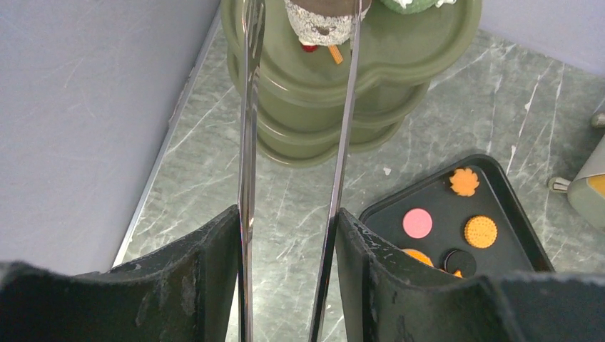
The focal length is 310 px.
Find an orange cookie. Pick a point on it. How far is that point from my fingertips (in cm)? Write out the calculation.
Where the fingertips would meet: at (288, 209), depth: about 14.9 cm
Orange cookie: at (465, 179), depth: about 45.9 cm
Ahead = object depth - fingertip depth = 45.9 - 14.9 = 31.0 cm
Right of the fingertips: about 25.2 cm
Down from the fingertips: about -0.7 cm
Distance = sqrt(ahead^2 + right^2 + down^2) = sqrt(31.0^2 + 25.2^2 + (-0.7)^2) = 40.0 cm
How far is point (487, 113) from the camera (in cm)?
48.3
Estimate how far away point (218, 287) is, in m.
0.107
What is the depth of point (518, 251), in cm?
47.1
